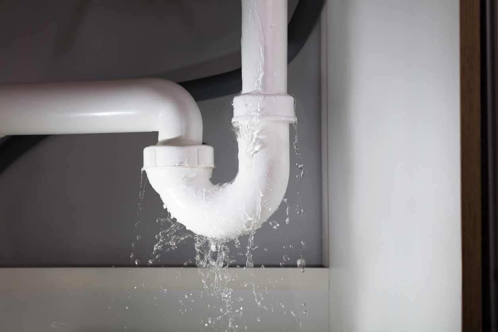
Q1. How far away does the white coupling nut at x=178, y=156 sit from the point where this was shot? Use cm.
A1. 35.2 centimeters

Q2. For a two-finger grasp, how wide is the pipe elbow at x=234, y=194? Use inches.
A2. 4.6 inches

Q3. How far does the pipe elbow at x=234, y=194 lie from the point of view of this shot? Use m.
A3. 0.355 meters

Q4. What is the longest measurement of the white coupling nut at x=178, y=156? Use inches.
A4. 2.4 inches

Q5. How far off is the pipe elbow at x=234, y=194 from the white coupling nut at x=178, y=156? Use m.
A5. 0.059 meters

